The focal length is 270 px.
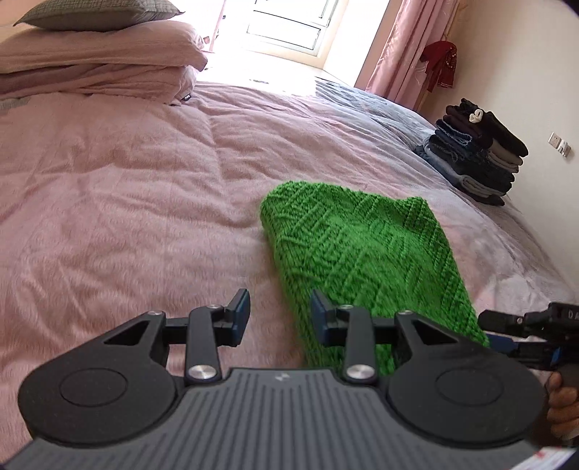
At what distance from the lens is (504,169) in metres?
0.63

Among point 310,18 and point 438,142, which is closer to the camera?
point 438,142

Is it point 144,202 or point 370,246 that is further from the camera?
point 144,202

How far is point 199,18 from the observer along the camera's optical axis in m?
1.25

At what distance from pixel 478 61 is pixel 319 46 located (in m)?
1.58

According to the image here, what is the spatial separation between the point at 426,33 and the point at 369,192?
2110mm

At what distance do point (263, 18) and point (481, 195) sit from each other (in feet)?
8.10

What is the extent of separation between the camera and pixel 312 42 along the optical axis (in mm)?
2268

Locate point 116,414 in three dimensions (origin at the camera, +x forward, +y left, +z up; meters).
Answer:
(0.039, 0.035, -0.040)

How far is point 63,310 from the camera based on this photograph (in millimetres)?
145

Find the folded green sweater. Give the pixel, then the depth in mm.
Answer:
(362, 246), 219 mm

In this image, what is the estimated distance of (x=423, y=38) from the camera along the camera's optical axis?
5.044 feet

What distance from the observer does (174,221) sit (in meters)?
0.27

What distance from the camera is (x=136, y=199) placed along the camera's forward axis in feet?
0.87

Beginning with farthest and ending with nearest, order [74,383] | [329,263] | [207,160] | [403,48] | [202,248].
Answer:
1. [403,48]
2. [207,160]
3. [202,248]
4. [329,263]
5. [74,383]

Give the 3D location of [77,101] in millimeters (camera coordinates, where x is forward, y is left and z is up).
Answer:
(421, 454, 288)

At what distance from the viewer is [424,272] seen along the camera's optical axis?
222 millimetres

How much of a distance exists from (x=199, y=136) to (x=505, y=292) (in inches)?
24.48
